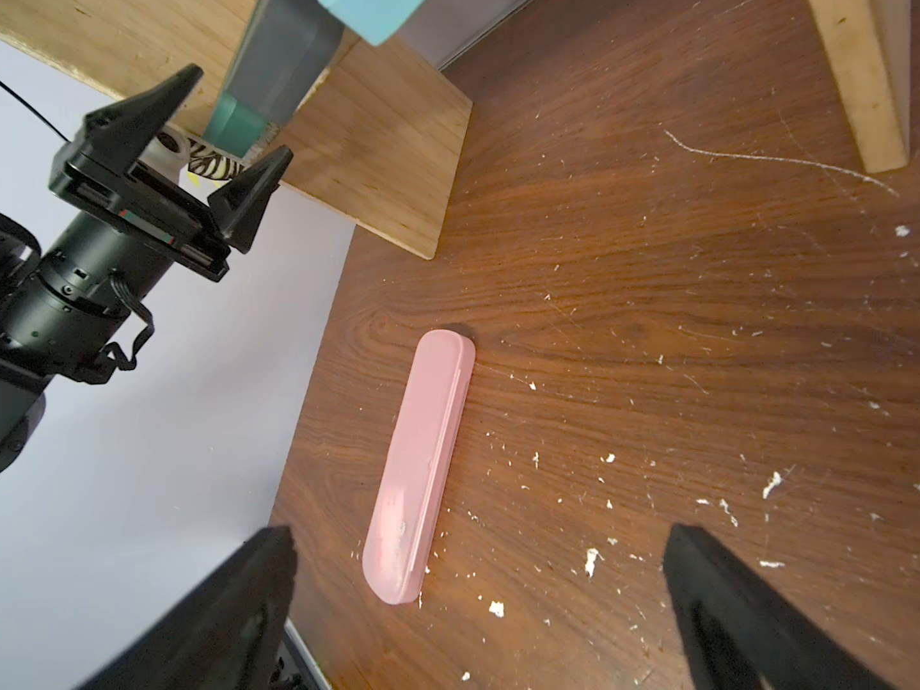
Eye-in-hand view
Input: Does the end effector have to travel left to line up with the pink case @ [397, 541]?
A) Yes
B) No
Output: A
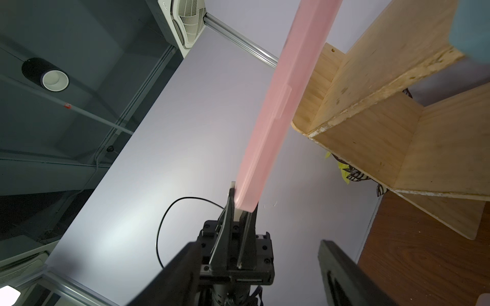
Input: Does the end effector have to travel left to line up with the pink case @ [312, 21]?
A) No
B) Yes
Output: A
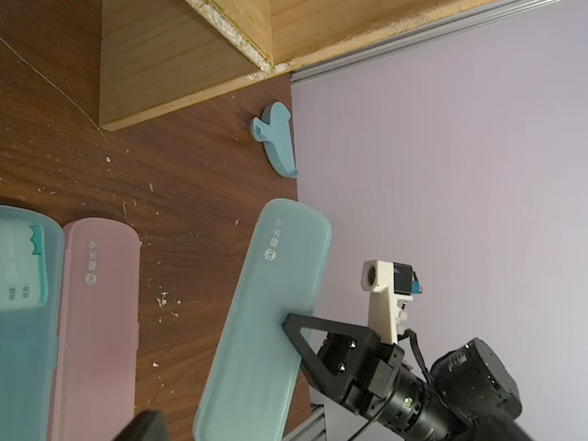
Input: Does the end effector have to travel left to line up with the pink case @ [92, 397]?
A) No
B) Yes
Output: B
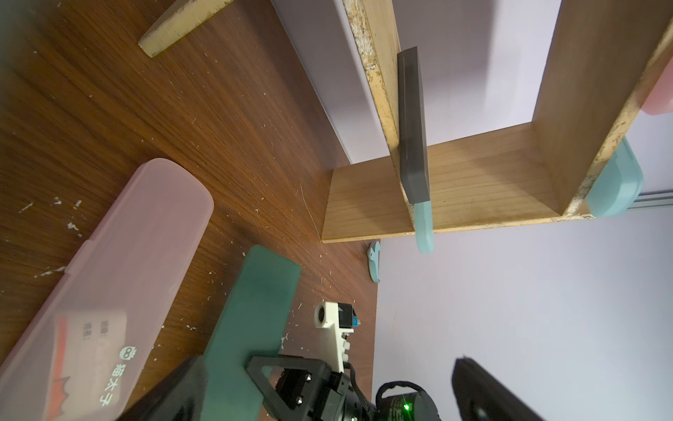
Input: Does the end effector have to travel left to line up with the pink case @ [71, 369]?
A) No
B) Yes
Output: B
